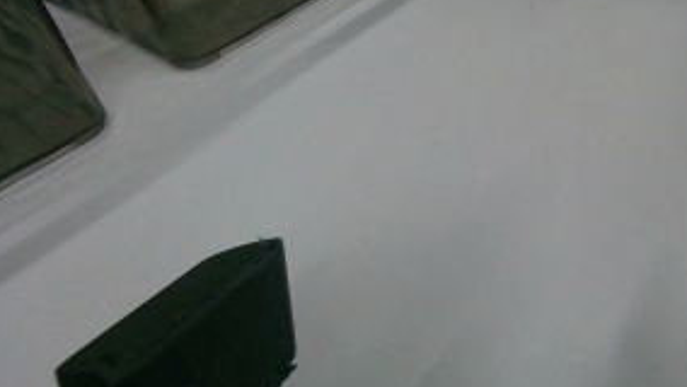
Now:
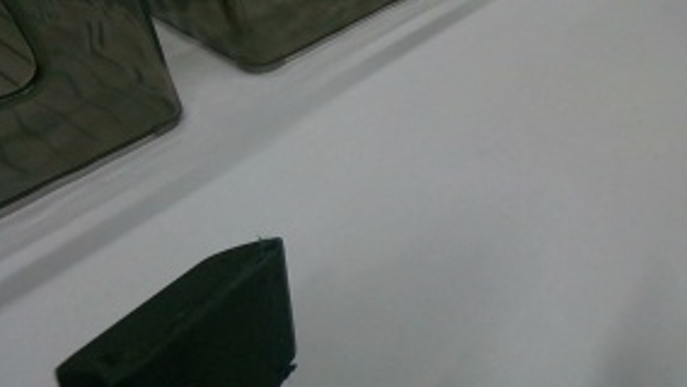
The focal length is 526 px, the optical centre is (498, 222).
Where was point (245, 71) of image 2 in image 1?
[176, 67]
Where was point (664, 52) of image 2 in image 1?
[631, 22]
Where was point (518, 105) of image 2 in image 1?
[475, 88]
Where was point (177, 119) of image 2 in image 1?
[100, 125]
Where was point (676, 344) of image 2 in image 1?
[642, 342]
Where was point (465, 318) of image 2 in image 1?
[417, 327]
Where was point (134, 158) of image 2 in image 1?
[55, 170]
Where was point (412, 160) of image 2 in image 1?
[360, 156]
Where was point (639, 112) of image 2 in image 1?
[605, 90]
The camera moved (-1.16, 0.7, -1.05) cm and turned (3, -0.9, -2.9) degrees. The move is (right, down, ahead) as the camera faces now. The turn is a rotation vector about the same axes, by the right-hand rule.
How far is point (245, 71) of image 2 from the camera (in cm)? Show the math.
Same point in image 1: (176, 67)
Lens distortion: small
Without the rotation = (176, 67) rotated by (-3, 0.9, 2.9) degrees = (199, 82)
Shift in x = 199 - 245 = -46 px
Pixels from centre = 199 - 498 = -299 px
Depth = (focal length · move right - pixels from centre · move ahead) / shift = (526 · (-1.16) - (-299) · (-1.05)) / (-46) = (-610.16 - 313.95) / (-46) = -924.11 / (-46) = 20.1 cm
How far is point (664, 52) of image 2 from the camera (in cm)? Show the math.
Same point in image 1: (631, 22)
Lens distortion: small
Without the rotation = (631, 22) rotated by (-3, 0.9, 2.9) degrees = (646, 59)
Shift in x = 646 - 664 = -18 px
Pixels from centre = 646 - 498 = 148 px
Depth = (focal length · move right - pixels from centre · move ahead) / shift = (526 · (-1.16) - 148 · (-1.05)) / (-18) = (-610.16 - (-155.4)) / (-18) = -454.76 / (-18) = 25.3 cm
